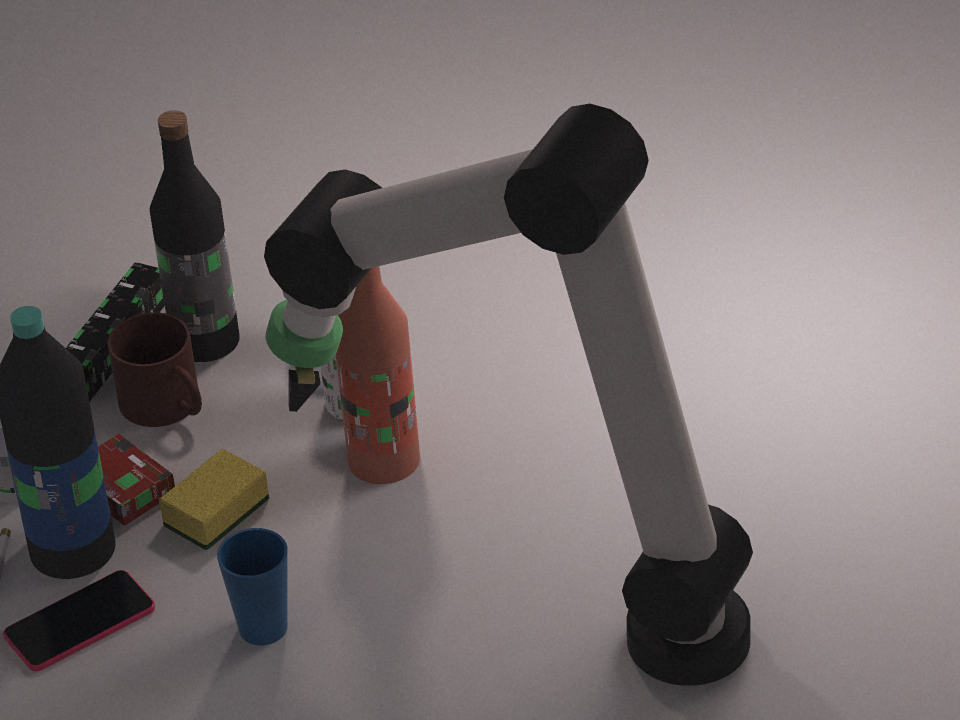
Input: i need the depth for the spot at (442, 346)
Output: 329 cm
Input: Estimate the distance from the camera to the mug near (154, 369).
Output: 316 cm
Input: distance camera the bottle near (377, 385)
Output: 304 cm
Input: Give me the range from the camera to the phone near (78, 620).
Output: 299 cm
